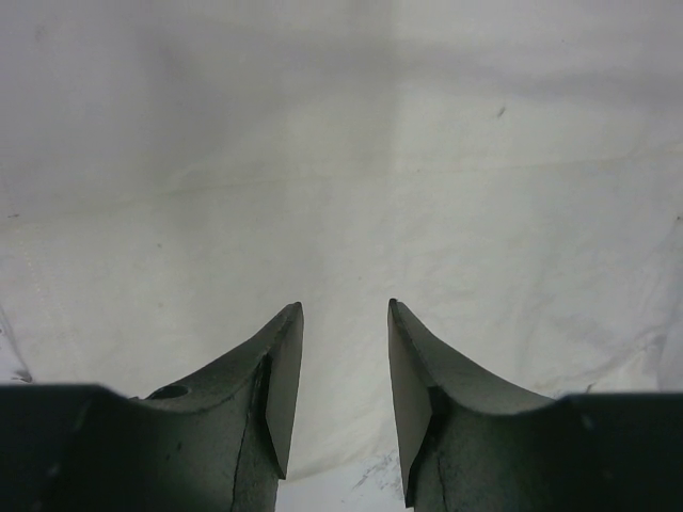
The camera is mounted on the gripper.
- Depth of point (630, 354) minus depth of point (650, 84)?
a. 0.255 m
b. 0.101 m
c. 0.160 m
- c
- How far is point (300, 270) located from point (161, 200)?
a. 0.075 m
b. 0.107 m
- a
- How far back from the lens is point (256, 364)?
a. 0.174 m
b. 0.088 m
- b
- Where along the depth axis is point (300, 270), counting from the camera?
a. 0.219 m
b. 0.922 m
c. 0.106 m
d. 0.449 m
- a
- Distance, point (356, 163) to point (650, 84)?
a. 0.325 m
b. 0.063 m
c. 0.109 m
d. 0.188 m
- d
- Hey, which is nearer the camera, point (174, 16) or point (356, 163)?
a. point (356, 163)
b. point (174, 16)
- b
- Give the depth of point (161, 200) relative to the camera.
a. 0.055 m
b. 0.314 m
c. 0.099 m
d. 0.176 m
- d
